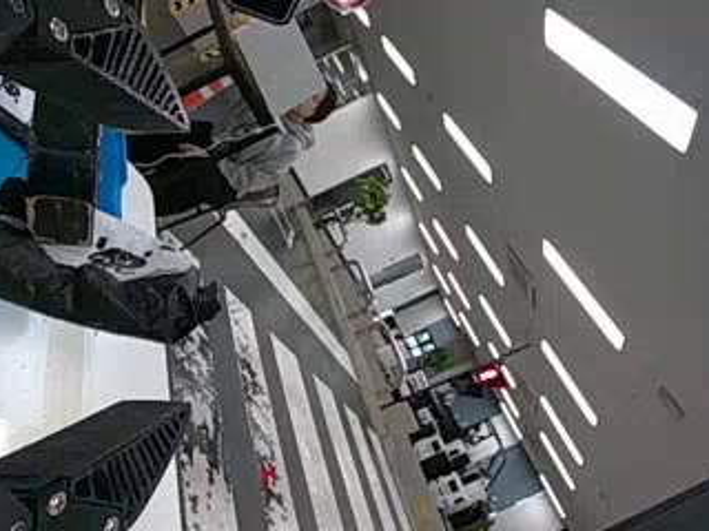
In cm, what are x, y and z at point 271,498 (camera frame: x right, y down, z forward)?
(-45.2, 127.7, 262.8)

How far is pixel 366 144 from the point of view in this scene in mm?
8099

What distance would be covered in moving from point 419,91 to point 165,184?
5.175 metres

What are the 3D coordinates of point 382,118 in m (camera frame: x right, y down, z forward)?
(0.470, -2.486, 8.087)

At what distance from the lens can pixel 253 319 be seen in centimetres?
374.9

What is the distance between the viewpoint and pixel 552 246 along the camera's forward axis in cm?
470.8

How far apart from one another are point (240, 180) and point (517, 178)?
326.9cm

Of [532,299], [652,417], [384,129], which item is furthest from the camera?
[384,129]

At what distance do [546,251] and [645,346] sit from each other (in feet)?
4.397

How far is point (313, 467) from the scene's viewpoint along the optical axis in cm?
350.8

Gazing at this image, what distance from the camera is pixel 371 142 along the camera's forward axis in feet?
26.586

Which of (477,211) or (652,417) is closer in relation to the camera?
(652,417)

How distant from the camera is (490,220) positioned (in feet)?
19.857

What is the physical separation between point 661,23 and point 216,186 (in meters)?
2.251

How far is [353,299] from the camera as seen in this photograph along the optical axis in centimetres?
818.3

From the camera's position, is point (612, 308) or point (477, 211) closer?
point (612, 308)

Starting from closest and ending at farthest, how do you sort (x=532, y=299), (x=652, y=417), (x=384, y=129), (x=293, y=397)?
(x=293, y=397) < (x=652, y=417) < (x=532, y=299) < (x=384, y=129)

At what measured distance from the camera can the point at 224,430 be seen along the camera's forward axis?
8.142 ft

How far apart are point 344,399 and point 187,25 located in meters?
4.778

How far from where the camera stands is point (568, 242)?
4.346 m

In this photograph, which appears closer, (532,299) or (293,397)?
(293,397)

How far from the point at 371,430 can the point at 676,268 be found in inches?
174.48

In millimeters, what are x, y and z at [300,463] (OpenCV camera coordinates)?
(-369, 1356, 3291)
